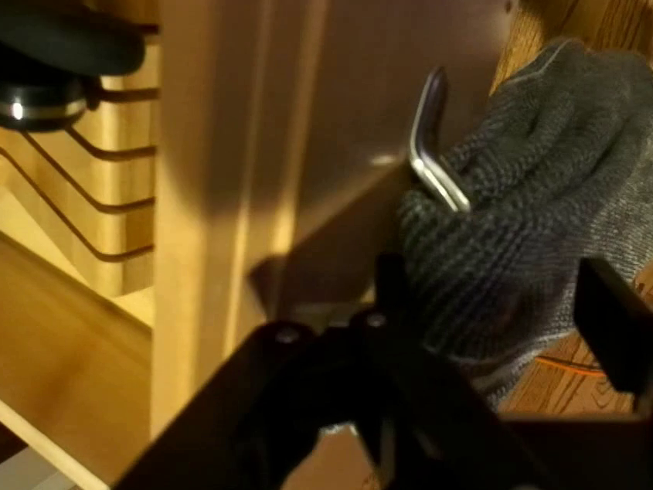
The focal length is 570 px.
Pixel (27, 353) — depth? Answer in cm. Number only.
31.0

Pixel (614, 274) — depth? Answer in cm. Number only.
14.2

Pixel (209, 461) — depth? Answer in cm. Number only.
8.6

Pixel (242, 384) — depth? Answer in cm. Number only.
10.4

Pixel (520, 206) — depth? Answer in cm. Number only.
15.9

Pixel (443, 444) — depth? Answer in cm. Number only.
8.0

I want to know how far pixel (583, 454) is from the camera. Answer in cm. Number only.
8.4

